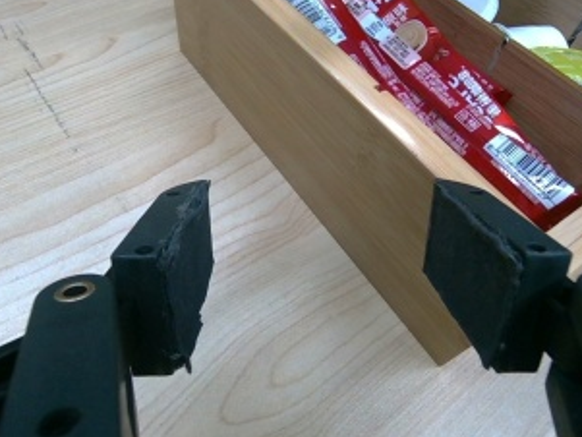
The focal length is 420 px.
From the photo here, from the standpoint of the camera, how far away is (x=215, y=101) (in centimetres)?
23.7

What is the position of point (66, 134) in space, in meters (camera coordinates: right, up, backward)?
(-0.114, 0.043, -0.214)

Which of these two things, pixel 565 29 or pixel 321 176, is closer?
pixel 321 176

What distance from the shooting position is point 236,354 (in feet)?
0.529

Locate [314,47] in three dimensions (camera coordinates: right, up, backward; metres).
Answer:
(0.008, 0.062, -0.152)

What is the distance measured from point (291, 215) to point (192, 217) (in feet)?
0.360

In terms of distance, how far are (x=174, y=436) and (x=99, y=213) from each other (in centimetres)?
10.1

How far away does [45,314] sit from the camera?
66 mm

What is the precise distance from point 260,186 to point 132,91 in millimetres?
97

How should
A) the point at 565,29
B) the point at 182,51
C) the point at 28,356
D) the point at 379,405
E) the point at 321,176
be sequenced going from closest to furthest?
1. the point at 28,356
2. the point at 379,405
3. the point at 321,176
4. the point at 565,29
5. the point at 182,51

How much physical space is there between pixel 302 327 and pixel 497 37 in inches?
5.59

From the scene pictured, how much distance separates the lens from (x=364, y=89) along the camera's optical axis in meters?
0.141

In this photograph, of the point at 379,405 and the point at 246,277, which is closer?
the point at 379,405

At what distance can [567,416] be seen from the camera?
67 millimetres

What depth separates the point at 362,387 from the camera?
0.158m

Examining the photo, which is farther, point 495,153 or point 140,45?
point 140,45

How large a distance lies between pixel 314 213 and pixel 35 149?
0.140 metres

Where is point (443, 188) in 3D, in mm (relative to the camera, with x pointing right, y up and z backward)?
(36, 7, -99)

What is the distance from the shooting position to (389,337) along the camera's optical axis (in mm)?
170

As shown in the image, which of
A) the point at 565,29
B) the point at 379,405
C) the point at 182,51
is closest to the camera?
the point at 379,405

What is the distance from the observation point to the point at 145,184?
7.90 inches

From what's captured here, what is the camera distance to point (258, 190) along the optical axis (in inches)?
8.06

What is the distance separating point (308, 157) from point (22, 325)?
131 millimetres
